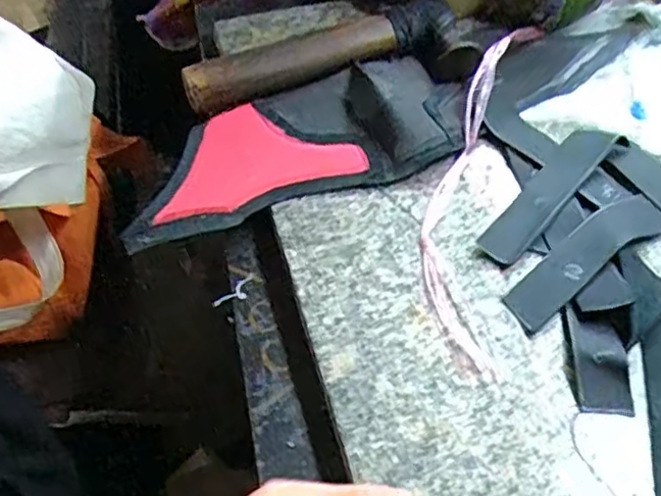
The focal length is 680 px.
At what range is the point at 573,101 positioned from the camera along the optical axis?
43.4 cm

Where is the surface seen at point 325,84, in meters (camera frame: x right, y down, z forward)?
(-0.003, -0.106, 0.442)

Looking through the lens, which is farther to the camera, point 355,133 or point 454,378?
point 355,133

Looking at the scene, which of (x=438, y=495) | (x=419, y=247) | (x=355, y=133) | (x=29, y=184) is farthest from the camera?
(x=29, y=184)

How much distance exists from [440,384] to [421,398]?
12mm

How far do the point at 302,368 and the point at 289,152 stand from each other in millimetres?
130

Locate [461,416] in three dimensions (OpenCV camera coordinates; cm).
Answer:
(6.2, 8.0, 32.4)

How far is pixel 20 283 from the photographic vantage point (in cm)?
54.4

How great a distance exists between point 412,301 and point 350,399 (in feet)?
0.206

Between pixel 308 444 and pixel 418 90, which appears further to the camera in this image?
pixel 418 90

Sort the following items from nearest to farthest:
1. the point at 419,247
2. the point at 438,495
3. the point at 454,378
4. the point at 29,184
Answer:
the point at 438,495
the point at 454,378
the point at 419,247
the point at 29,184

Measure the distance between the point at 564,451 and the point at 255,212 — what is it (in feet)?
0.669

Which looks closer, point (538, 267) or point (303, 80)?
point (538, 267)

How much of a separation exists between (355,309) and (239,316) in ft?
0.221

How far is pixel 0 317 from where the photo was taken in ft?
1.640

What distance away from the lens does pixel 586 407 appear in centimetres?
32.6

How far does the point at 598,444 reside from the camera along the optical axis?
1.039 ft

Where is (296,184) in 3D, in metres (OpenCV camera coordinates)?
(-0.020, -0.037, 0.401)

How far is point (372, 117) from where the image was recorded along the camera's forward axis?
41.5cm

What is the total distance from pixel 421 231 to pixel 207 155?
0.133 metres

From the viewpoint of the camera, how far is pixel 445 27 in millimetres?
446

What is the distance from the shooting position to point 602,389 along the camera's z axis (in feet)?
1.072

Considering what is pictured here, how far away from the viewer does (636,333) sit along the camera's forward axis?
332 mm
